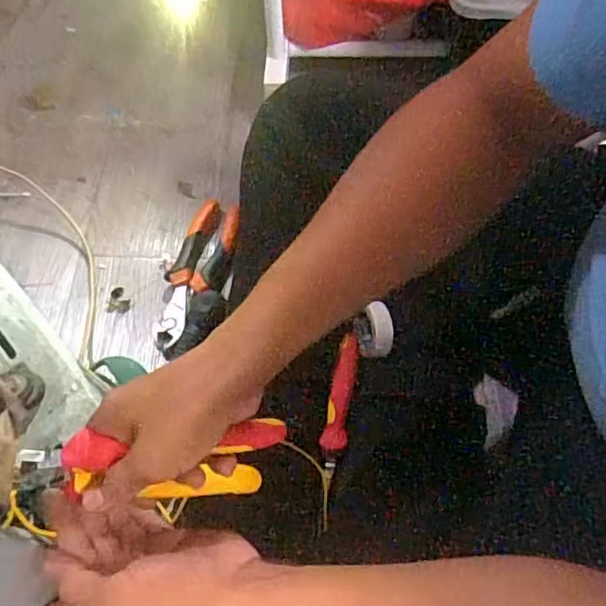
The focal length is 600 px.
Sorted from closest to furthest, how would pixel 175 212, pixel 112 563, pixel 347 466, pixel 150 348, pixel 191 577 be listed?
pixel 191 577 → pixel 112 563 → pixel 347 466 → pixel 150 348 → pixel 175 212

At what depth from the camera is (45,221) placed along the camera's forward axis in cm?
70.0

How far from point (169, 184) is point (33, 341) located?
0.268m

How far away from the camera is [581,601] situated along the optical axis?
0.334 metres

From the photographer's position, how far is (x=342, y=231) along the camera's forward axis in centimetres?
37.5

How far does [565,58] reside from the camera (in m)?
0.350

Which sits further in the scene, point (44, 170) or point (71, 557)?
point (44, 170)

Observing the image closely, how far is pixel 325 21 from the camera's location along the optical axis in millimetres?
714

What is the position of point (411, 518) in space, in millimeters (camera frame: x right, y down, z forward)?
(90, 178, 500)

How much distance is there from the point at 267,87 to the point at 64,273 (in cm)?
32.6

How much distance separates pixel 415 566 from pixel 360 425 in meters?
0.176

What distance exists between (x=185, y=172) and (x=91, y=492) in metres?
0.459

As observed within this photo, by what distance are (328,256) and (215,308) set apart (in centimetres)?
26.7

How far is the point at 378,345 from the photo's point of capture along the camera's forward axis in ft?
1.725

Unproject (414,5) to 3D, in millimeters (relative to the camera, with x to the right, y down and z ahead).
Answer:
(129, -345, 699)

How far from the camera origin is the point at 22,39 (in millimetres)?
865

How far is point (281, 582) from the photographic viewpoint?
34.7 cm

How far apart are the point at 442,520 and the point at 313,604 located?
7.37 inches

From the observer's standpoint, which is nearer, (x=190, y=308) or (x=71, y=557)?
(x=71, y=557)

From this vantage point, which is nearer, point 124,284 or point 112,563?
point 112,563

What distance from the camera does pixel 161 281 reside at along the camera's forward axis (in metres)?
0.658

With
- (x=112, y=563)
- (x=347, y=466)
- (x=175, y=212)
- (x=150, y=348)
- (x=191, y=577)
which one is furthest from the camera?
(x=175, y=212)

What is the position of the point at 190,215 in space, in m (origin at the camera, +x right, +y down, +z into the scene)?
(-0.130, -0.102, 0.699)
